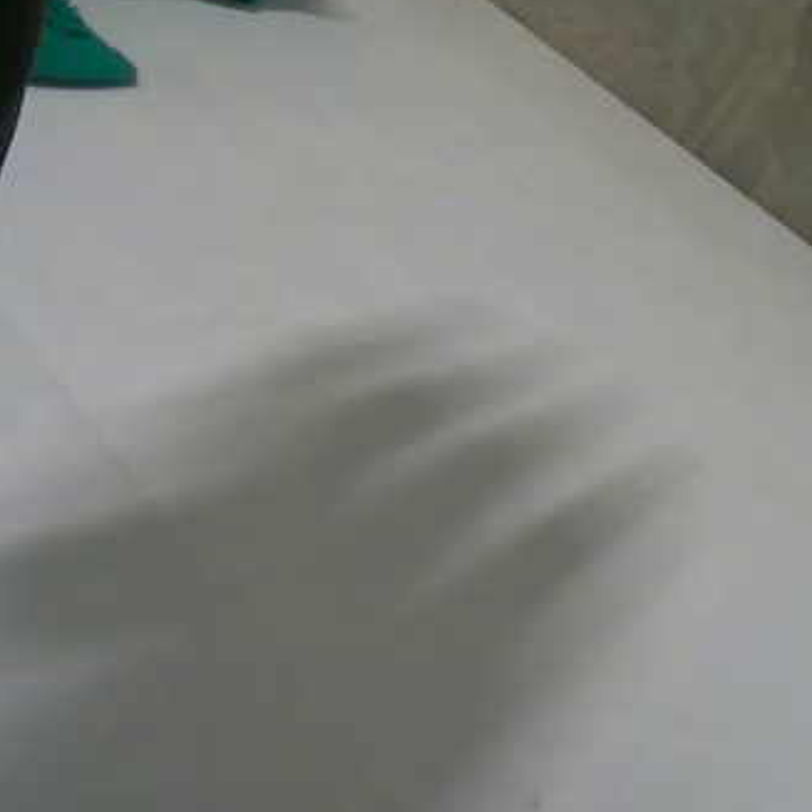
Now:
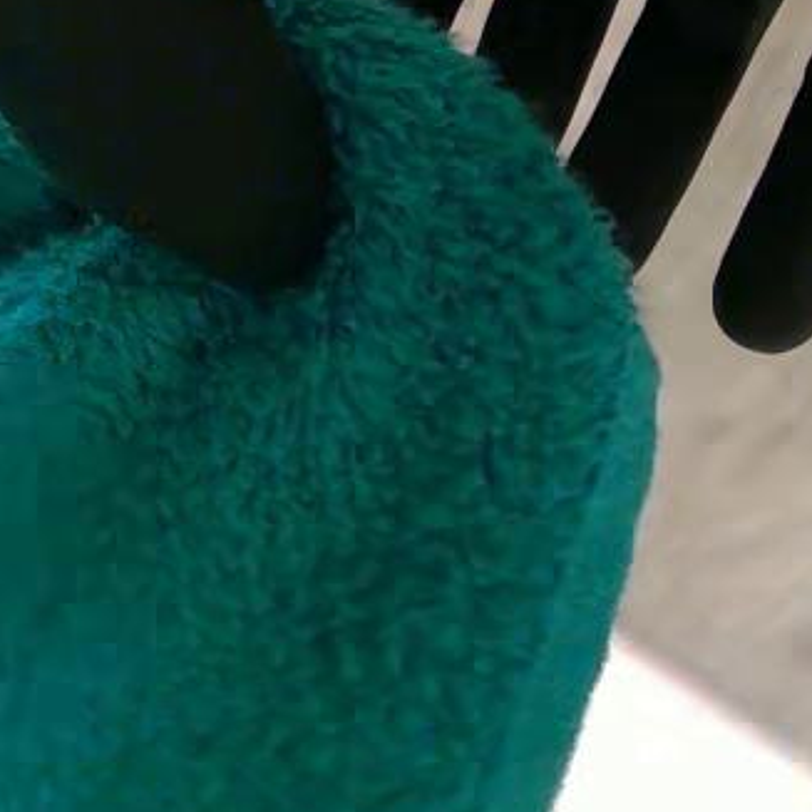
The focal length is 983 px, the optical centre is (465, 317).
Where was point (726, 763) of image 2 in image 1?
out of view
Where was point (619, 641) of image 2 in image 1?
out of view
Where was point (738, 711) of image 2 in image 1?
out of view
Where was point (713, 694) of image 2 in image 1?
out of view
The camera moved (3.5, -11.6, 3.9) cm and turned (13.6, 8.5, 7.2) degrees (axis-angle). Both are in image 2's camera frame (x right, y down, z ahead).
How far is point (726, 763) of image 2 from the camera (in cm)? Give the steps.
In image 1: out of view, so can't triangulate
Depth by eye ≈ 52.0 cm
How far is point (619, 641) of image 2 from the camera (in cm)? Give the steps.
In image 1: out of view, so can't triangulate
Depth by eye ≈ 60.6 cm
